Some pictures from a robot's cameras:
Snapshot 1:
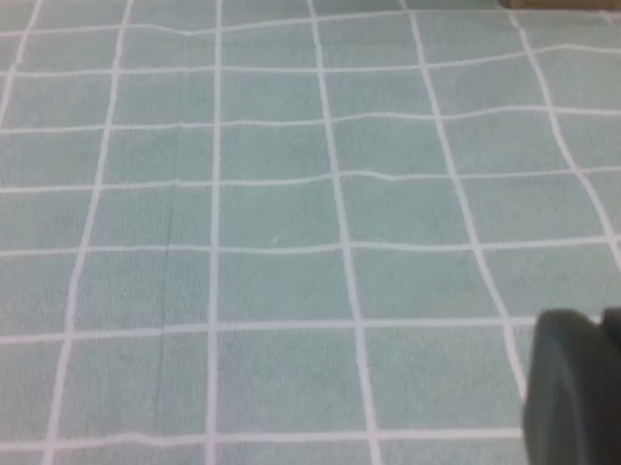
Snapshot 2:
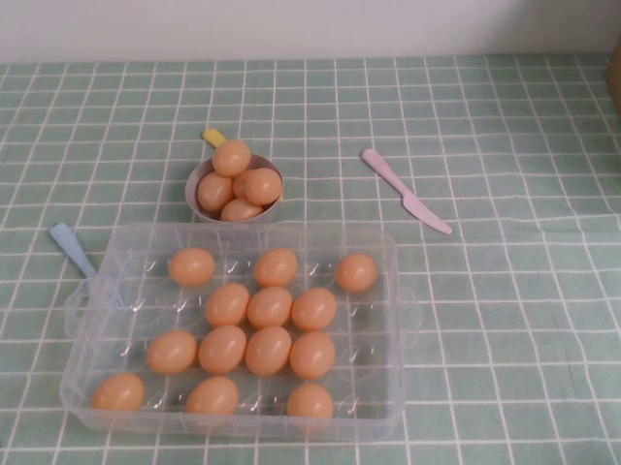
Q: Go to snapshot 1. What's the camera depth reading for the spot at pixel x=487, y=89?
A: 38.5 centimetres.
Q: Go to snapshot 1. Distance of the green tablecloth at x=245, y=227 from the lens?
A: 31.9 centimetres.
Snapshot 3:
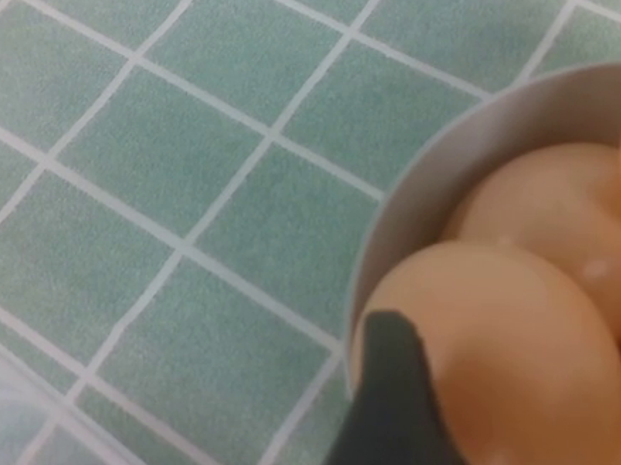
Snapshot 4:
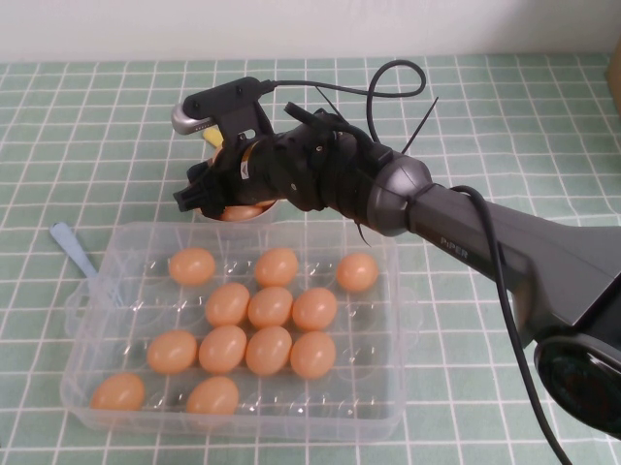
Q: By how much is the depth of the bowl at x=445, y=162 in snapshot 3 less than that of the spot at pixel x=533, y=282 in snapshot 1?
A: 12.2 centimetres.
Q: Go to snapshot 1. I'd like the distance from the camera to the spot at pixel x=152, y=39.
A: 41.3 centimetres.
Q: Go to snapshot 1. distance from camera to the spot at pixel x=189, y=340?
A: 28.1 centimetres.
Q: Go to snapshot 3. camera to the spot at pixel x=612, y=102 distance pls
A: 17.5 centimetres.
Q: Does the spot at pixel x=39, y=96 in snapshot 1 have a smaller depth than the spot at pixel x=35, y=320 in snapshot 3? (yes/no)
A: No.
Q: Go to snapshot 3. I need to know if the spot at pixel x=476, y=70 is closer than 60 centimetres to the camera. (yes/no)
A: Yes.
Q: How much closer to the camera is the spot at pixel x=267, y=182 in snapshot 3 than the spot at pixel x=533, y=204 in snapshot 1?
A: 11.4 centimetres.
